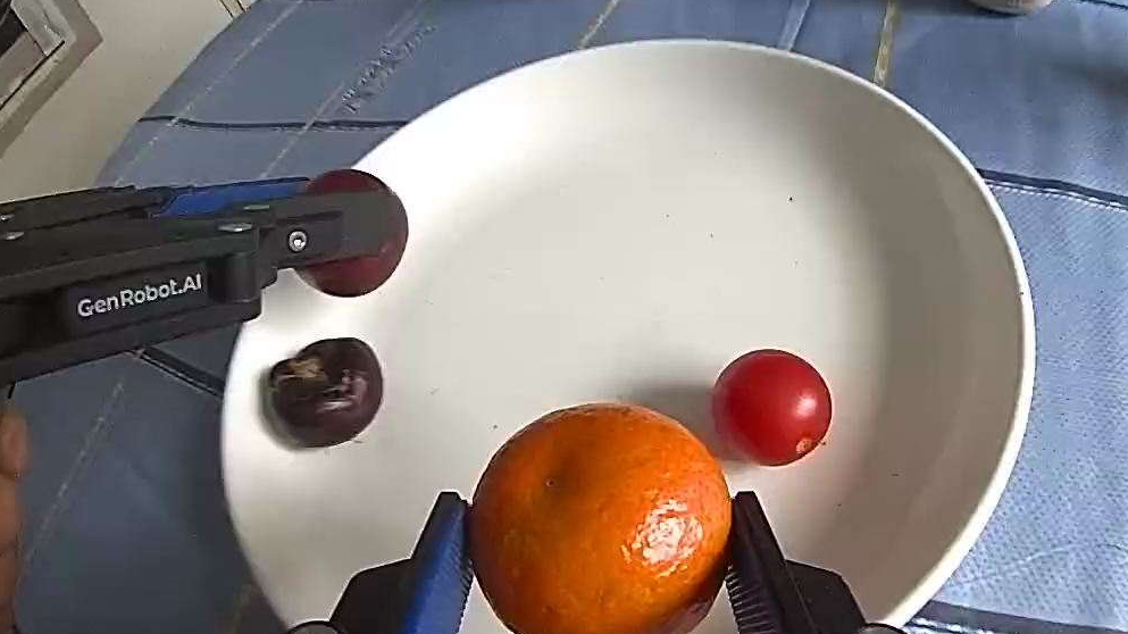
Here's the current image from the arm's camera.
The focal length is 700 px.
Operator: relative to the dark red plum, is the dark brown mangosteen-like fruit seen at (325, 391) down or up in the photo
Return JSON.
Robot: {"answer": "down"}
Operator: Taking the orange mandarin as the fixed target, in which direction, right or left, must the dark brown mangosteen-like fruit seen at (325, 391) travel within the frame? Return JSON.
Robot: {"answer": "right"}
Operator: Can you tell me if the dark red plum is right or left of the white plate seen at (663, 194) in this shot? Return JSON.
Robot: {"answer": "left"}
